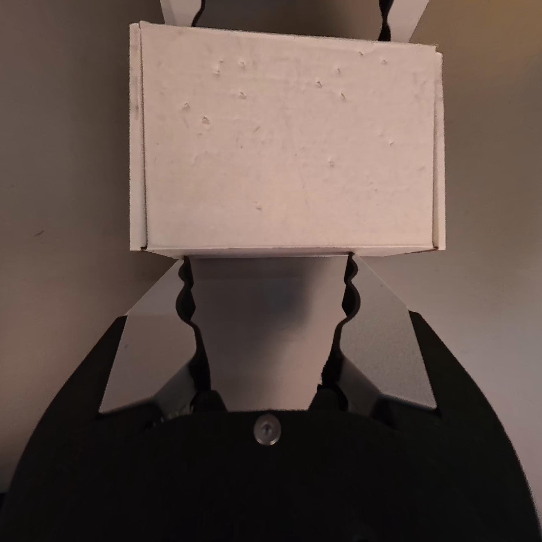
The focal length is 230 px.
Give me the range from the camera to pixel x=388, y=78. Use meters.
0.115 m
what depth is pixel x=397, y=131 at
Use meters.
0.116 m
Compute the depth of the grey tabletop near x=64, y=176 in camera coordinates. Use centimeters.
15.0 cm
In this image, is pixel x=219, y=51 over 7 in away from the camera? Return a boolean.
False
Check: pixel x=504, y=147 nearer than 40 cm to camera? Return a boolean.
True
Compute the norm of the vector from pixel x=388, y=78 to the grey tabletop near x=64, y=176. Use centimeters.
20.1 cm
